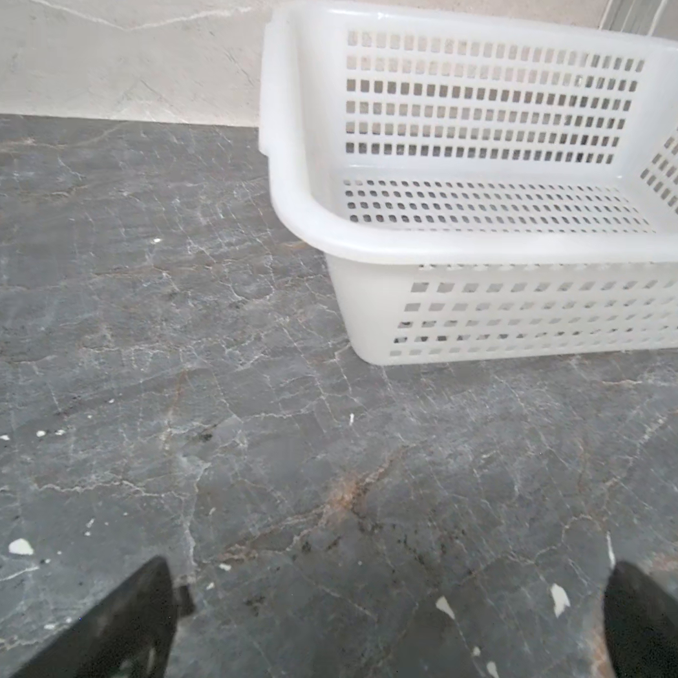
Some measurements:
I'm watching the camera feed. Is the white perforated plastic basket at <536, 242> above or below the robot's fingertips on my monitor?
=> Above.
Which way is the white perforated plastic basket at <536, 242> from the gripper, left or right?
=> Right.
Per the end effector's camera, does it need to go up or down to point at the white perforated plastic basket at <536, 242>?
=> Up.
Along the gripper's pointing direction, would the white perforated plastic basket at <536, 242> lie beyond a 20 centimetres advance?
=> No.
